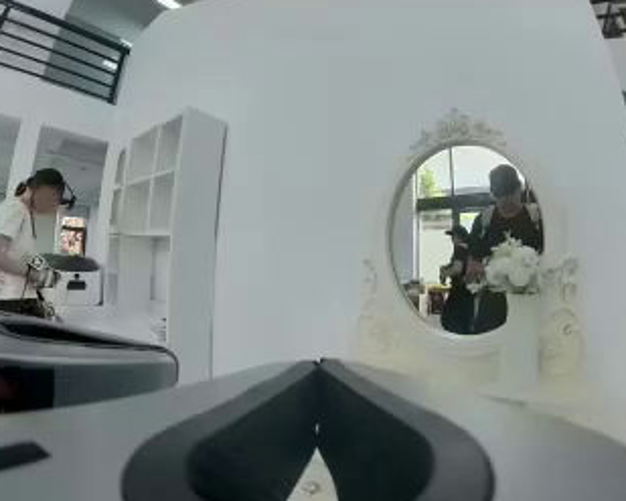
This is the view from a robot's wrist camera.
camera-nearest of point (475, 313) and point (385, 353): point (475, 313)
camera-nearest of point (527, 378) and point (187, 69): point (527, 378)
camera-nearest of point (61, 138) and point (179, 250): point (179, 250)
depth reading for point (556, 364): 24.1 inches
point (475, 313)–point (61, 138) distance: 166.2 inches
